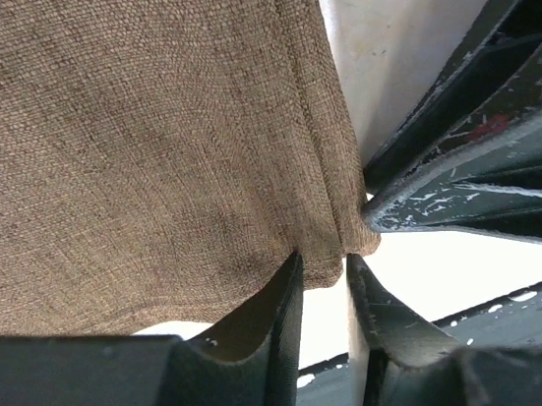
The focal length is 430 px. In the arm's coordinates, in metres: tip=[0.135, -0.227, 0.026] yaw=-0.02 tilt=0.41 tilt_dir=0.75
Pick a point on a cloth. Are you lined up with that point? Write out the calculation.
Cloth: at (131, 154)
Going straight down, the gripper lands at: (318, 251)
Error right in the image ≈ -0.054 m
Error up in the image ≈ 0.044 m
Image right, in the arm's axes = (cos(yaw), sin(yaw)) = (cos(-0.02), sin(-0.02)) = (1.000, -0.020)
Image up, in the arm's axes = (-sin(yaw), cos(yaw)) = (0.020, 1.000)
Move = error right * image right + error up * image up = -0.054 * (1.000, -0.020) + 0.044 * (0.020, 1.000) = (-0.053, 0.045) m
New position = tip + move = (0.135, -0.227) + (-0.053, 0.045) = (0.082, -0.182) m
Length of the move = sqrt((-0.053)^2 + 0.045^2) = 0.070 m
Lined up (within 0.02 m)? 0.070 >= 0.02, so no
